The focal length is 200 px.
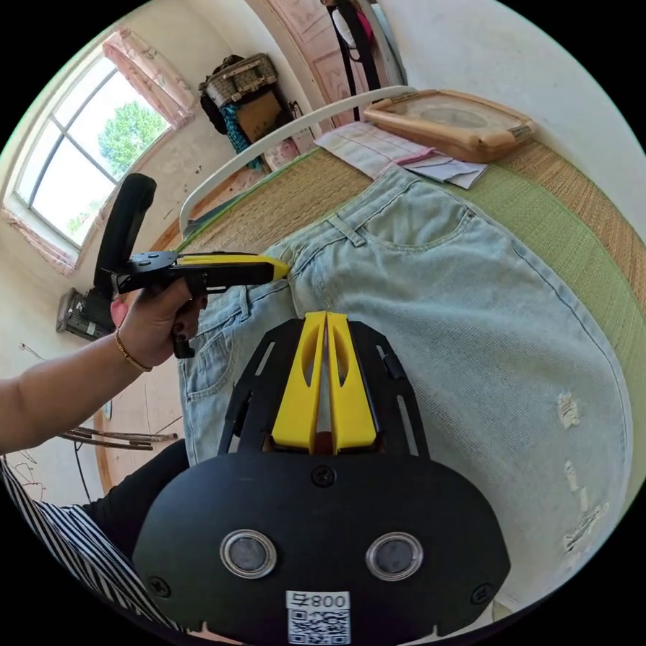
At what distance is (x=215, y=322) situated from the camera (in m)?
0.264

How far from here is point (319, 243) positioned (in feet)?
0.812

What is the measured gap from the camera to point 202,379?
243mm

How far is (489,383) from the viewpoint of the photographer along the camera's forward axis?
135 millimetres

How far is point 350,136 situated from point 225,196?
2.082 metres

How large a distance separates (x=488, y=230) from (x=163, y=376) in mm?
1701

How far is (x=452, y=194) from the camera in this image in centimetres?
19.7

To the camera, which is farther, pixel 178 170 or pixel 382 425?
pixel 178 170

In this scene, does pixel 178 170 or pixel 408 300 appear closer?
pixel 408 300

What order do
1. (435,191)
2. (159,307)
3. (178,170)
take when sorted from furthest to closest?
(178,170)
(435,191)
(159,307)

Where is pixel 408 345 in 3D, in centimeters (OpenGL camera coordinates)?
(7.7, -2.0, -17.3)

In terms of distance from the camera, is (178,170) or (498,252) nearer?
(498,252)

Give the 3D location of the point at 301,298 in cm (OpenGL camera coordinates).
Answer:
(-2.4, 2.8, -22.5)

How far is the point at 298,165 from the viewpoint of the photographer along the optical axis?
38.0cm

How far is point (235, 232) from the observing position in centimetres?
35.6

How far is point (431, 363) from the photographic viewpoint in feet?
0.527

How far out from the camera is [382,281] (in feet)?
0.666

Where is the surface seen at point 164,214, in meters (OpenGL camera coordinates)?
(-1.945, 1.305, -1.807)

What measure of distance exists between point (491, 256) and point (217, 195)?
262.2cm

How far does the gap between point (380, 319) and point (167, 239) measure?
2.915 meters

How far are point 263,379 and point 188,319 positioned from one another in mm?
149

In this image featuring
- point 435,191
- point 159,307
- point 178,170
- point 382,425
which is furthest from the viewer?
point 178,170

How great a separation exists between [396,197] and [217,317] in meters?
0.300
